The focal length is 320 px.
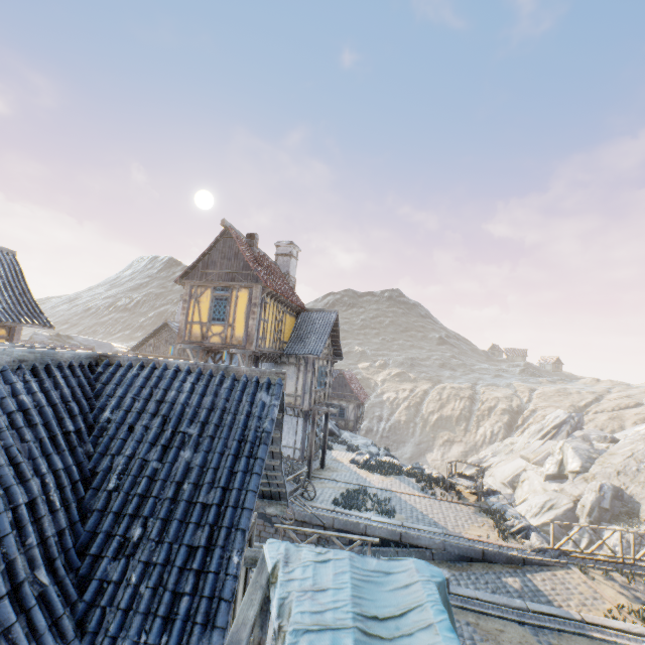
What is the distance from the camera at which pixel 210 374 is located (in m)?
5.04

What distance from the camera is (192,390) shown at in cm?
483

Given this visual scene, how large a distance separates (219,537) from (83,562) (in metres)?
1.36

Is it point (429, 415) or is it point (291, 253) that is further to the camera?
point (429, 415)

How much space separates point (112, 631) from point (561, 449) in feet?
149

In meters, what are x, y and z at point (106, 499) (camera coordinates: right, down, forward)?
(-2.51, 2.05, 3.74)

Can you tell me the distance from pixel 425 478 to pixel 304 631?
701 inches

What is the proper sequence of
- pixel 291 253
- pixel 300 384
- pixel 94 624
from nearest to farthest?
pixel 94 624 < pixel 300 384 < pixel 291 253

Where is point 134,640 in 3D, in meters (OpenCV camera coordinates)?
(-1.68, 2.85, 2.89)

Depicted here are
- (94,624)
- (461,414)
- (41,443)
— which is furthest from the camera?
(461,414)

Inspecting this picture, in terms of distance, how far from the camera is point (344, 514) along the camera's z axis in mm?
14352

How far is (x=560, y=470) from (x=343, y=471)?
28858 millimetres

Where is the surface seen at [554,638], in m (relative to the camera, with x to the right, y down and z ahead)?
(6.20, 8.43, 8.60)

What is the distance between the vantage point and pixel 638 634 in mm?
8875

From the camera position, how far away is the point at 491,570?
39.8 feet

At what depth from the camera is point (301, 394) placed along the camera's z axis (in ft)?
59.7

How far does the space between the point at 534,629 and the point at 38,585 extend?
1193 cm

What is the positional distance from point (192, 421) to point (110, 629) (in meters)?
2.10

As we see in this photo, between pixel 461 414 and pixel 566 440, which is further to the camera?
pixel 461 414

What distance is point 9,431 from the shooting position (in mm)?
3395

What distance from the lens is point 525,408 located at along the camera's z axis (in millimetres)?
60906

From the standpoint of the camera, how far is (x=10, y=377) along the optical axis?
373 centimetres

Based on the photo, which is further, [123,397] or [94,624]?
[123,397]
